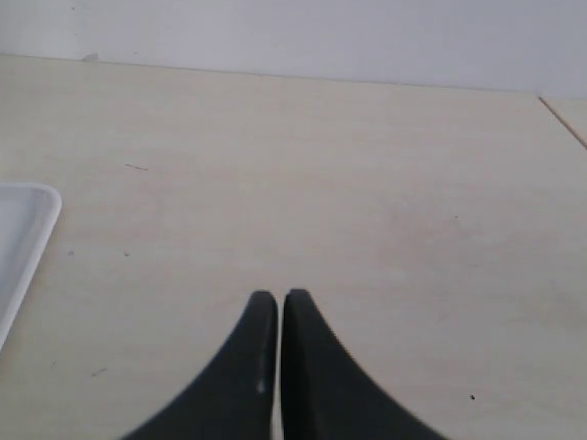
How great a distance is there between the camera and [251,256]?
38.4 cm

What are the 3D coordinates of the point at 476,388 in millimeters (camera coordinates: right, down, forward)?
(109, 100, 310)

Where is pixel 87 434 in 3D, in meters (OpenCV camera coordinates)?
(-0.106, 0.110, 0.267)

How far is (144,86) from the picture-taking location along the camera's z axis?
612mm

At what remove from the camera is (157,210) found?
16.49 inches

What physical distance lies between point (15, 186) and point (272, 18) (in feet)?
1.194

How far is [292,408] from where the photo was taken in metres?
0.091

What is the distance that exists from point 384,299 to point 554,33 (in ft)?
1.559

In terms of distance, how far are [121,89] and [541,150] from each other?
1.604 ft

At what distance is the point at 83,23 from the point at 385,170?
0.429 metres

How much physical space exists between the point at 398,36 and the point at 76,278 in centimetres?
48.5

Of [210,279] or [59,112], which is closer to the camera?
[210,279]

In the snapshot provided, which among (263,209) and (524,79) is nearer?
(263,209)

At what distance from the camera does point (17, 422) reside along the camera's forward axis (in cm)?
26.8

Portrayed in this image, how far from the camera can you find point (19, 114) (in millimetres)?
528

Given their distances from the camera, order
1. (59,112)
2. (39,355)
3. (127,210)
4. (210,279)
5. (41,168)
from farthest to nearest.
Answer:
(59,112)
(41,168)
(127,210)
(210,279)
(39,355)

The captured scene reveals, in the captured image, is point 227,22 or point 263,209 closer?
point 263,209

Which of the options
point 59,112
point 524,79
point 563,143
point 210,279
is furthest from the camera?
point 524,79

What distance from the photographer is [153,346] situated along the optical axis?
312mm

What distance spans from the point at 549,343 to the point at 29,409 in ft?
1.043

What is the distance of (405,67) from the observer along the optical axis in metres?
0.662

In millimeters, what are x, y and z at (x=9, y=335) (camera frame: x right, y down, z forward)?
(-172, 70, 310)

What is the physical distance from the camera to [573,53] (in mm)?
648
